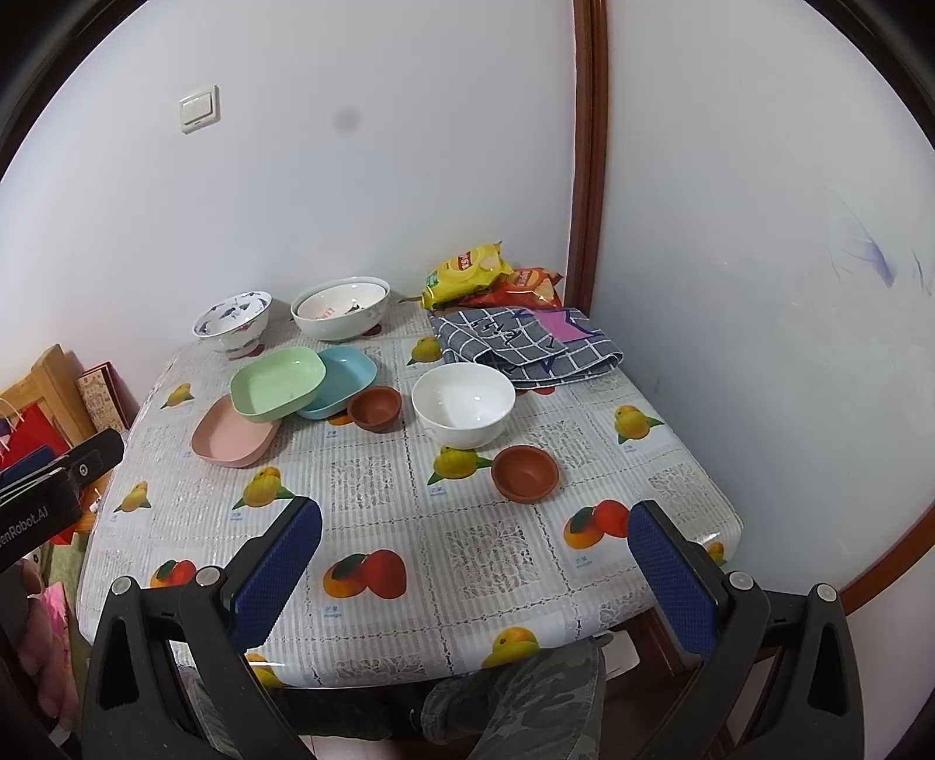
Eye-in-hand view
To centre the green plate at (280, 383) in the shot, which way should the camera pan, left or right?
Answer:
Left.
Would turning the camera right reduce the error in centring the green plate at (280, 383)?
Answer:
No.
